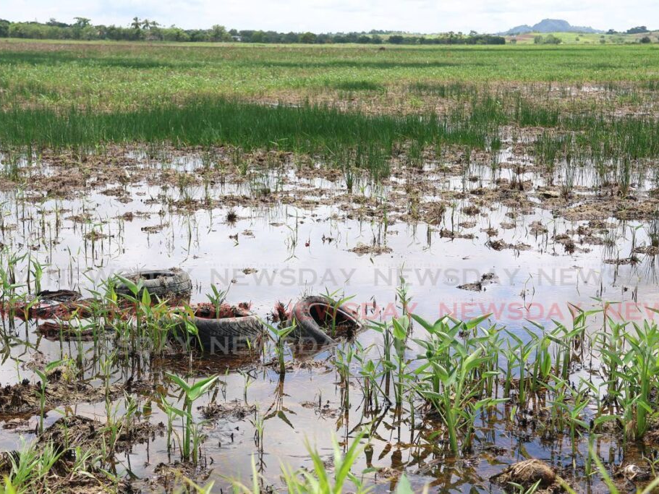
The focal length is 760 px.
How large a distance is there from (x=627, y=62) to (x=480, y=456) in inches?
1518

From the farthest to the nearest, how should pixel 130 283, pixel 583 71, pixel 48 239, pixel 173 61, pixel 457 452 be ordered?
pixel 173 61
pixel 583 71
pixel 48 239
pixel 130 283
pixel 457 452

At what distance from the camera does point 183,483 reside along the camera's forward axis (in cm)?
331

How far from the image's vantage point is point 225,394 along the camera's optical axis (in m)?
4.38

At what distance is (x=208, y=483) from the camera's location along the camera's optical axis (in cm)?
335

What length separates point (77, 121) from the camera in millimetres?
13992

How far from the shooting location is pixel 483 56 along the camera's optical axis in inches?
2018

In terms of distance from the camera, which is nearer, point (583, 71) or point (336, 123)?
point (336, 123)

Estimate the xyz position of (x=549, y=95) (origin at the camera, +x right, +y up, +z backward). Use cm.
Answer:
(624, 429, -2160)

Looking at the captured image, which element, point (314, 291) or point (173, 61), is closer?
point (314, 291)

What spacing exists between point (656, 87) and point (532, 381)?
2123 centimetres

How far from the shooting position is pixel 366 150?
11874mm

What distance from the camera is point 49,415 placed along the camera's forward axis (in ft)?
13.4

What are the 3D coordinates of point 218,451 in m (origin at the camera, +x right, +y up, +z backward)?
(-0.55, -1.00, -3.70)

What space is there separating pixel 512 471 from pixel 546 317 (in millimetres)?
2337

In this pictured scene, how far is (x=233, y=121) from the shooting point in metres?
14.3

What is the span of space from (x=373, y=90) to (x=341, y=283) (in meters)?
17.3

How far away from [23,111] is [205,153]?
20.4 ft

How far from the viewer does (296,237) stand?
7.85 metres

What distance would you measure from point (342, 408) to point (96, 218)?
5.23 m

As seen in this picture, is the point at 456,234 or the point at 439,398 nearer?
the point at 439,398

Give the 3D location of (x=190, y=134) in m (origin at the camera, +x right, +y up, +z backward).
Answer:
(-2.47, 2.00, -13.42)

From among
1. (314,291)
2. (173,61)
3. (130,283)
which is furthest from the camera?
(173,61)
